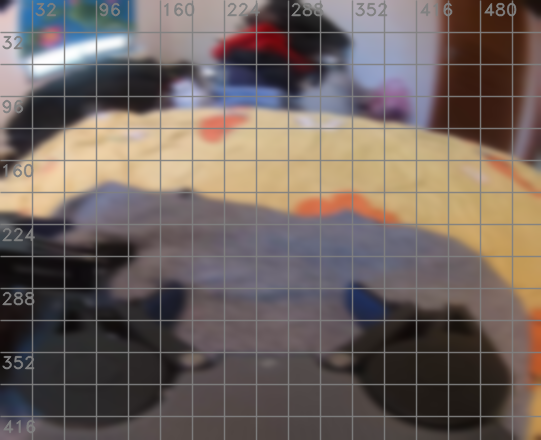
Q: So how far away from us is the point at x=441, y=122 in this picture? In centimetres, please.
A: 156.2
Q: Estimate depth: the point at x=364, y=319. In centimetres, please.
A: 10.1
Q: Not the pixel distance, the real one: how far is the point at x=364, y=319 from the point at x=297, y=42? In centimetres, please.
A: 173.9
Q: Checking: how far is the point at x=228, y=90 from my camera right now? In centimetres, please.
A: 73.6
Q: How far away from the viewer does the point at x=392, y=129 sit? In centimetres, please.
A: 42.5
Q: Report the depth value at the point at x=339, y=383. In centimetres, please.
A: 4.9
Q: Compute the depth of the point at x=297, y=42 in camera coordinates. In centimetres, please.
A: 131.2
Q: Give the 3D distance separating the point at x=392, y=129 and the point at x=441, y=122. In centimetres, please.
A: 176.0
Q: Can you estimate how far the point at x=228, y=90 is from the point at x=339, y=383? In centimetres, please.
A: 85.4
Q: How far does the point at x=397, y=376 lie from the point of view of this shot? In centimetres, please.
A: 4.7
